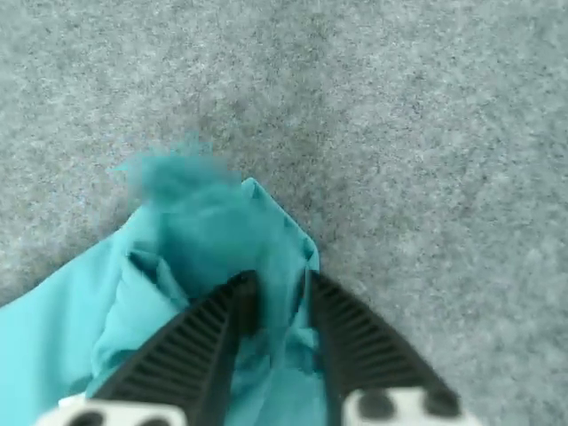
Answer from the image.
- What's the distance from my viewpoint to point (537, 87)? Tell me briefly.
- Along the camera's viewing axis, point (537, 87) is 200 mm out.
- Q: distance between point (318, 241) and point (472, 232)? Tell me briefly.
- The segment joining point (318, 241) and point (472, 232) has a length of 72 mm.
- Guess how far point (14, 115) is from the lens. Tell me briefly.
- Seen from the camera, point (14, 115) lies at a depth of 200 mm.
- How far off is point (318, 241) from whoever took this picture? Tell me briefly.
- Point (318, 241) has a depth from the camera of 188 mm.
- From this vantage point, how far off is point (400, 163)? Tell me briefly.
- Measured from the camera, point (400, 163) is 194 mm away.
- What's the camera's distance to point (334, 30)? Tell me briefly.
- Point (334, 30) lies at roughly 206 mm from the camera.
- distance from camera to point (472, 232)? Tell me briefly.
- The depth of point (472, 232) is 188 mm.
